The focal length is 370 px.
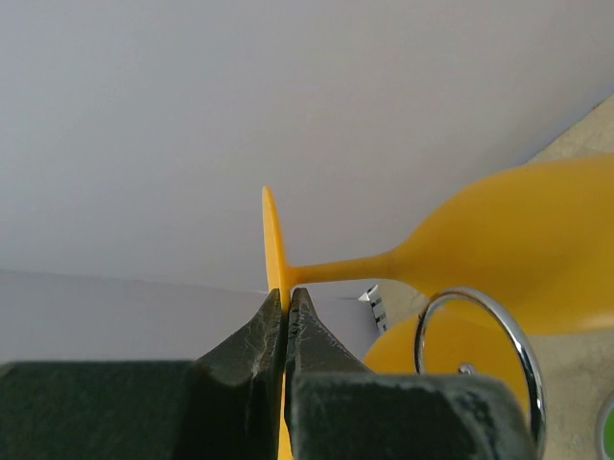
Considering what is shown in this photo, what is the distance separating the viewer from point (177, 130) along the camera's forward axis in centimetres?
35.4

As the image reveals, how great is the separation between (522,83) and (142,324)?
0.536m

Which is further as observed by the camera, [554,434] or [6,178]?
[554,434]

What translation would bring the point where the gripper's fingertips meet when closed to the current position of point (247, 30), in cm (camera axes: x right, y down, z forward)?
(-4.3, -18.5, 14.3)

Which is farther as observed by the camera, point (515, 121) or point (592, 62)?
point (515, 121)

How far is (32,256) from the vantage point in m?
0.453

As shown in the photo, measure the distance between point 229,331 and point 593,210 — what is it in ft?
1.653

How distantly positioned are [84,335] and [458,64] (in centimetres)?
52.0

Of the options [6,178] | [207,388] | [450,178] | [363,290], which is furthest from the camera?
[363,290]

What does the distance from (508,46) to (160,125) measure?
328 millimetres

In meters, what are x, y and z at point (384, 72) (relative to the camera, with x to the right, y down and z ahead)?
(0.066, -0.147, 0.340)

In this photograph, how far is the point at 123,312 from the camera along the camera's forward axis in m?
0.499

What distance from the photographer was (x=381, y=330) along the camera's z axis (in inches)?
26.42

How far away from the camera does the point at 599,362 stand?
1.180 ft

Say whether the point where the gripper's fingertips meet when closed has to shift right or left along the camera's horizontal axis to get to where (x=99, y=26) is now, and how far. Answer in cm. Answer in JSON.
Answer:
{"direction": "left", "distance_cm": 14.8}

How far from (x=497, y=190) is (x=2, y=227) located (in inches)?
19.31

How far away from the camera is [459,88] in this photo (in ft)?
1.201

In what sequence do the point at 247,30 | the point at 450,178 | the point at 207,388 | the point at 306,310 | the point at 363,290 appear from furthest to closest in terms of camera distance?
the point at 363,290 → the point at 450,178 → the point at 247,30 → the point at 306,310 → the point at 207,388

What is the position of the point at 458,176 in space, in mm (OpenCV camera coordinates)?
(186, -72, 474)

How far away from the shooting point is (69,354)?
44.2cm

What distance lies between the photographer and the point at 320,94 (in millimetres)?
349

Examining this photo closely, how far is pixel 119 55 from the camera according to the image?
29.0 cm

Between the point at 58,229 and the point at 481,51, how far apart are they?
0.484 m

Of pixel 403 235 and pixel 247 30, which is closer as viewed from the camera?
pixel 247 30

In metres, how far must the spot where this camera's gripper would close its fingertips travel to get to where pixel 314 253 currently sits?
0.419

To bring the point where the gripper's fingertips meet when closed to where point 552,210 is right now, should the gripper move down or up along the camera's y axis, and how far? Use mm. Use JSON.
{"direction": "up", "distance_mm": 34}

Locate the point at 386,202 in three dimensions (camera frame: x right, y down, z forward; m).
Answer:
(0.098, -0.040, 0.495)
